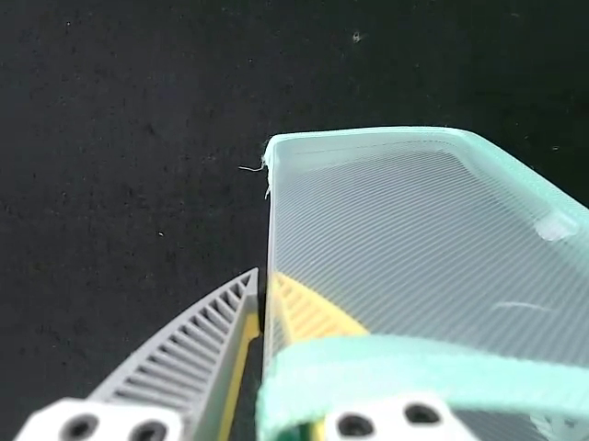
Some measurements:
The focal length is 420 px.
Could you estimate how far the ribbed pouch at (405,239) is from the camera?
The image puts the ribbed pouch at (405,239) at a depth of 178 millimetres.
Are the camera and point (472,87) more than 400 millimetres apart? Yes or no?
no
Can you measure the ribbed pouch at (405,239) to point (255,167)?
The distance from the ribbed pouch at (405,239) to point (255,167) is 111 millimetres.
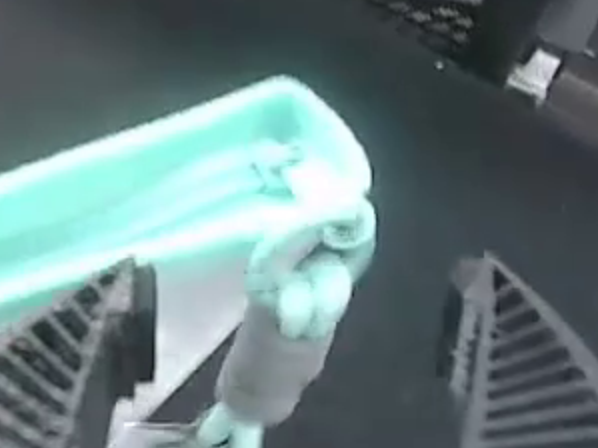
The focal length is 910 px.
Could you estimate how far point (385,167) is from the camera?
The image puts point (385,167) at a depth of 426 millimetres.
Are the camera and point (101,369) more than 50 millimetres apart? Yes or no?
yes
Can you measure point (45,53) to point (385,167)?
The distance from point (45,53) to point (385,167) is 174 millimetres.
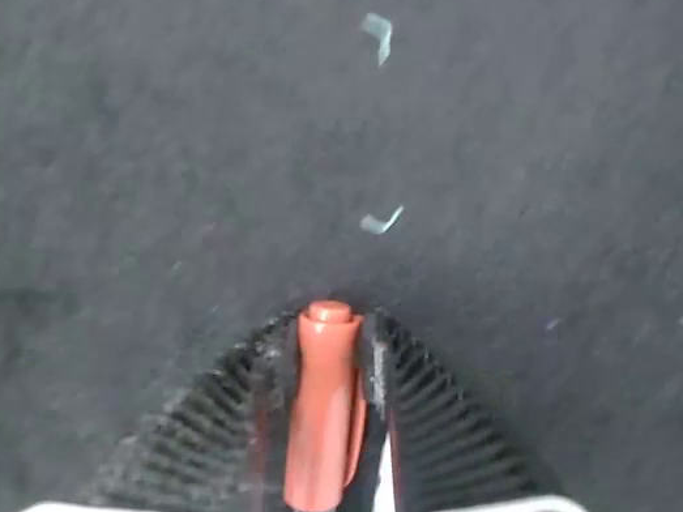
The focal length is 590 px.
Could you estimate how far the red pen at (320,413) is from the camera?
The image puts the red pen at (320,413) at a depth of 118 millimetres.
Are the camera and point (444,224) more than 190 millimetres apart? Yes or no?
no
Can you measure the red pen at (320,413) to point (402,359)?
The distance from the red pen at (320,413) to point (402,359) is 21 millimetres.
